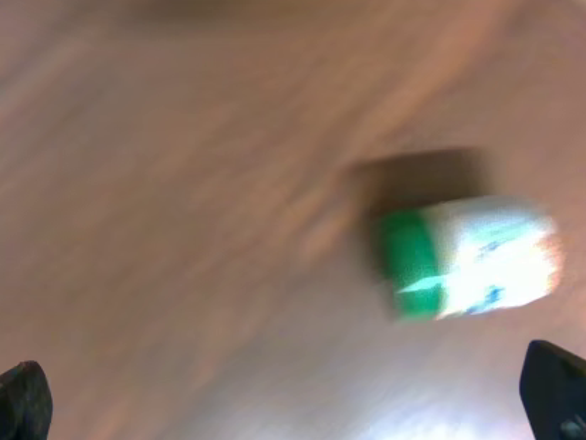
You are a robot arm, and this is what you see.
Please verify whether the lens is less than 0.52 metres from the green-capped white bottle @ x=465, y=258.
Yes.
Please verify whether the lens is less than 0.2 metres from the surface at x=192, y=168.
No.
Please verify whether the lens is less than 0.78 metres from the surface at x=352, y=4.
Yes.
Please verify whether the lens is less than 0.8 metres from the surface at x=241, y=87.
Yes.
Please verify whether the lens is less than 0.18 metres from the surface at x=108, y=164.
No.
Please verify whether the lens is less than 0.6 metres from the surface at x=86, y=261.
Yes.
